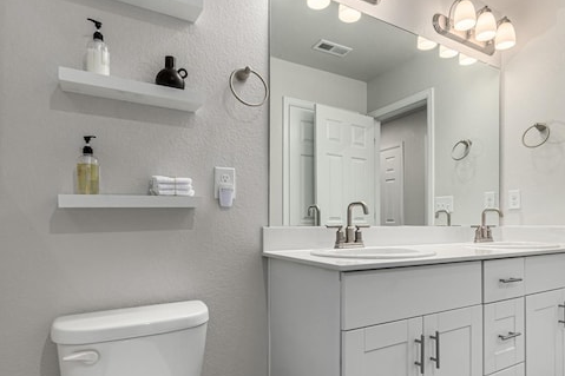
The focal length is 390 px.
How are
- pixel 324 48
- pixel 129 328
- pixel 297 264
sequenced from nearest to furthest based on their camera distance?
pixel 129 328
pixel 297 264
pixel 324 48

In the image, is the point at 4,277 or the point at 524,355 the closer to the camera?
the point at 4,277

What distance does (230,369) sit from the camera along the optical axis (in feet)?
4.77

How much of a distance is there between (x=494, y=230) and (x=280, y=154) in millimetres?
1541

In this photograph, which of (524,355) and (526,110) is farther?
(526,110)

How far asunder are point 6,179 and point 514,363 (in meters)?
1.91

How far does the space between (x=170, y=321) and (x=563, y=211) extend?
211cm

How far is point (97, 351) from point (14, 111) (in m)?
0.74

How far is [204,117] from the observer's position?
1480 millimetres

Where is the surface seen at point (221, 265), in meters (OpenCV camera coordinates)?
(-0.23, 0.30, 1.46)

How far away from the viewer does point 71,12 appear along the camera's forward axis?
1316 millimetres

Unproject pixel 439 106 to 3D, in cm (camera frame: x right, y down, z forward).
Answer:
(91, -47, 217)

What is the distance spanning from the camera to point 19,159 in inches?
48.1

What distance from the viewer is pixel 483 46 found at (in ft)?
7.62

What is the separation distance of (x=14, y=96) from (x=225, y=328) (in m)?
1.00

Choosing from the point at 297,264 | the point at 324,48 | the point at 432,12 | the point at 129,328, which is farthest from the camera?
the point at 432,12

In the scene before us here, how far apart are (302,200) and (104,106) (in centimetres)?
81

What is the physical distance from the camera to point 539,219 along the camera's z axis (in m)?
2.14

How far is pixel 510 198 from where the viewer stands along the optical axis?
230 cm

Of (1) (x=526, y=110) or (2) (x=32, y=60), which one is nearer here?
(2) (x=32, y=60)

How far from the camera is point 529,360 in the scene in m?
1.51

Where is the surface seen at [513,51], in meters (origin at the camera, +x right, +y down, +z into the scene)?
(1.47, -0.87, 2.37)

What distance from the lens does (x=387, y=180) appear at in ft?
6.33
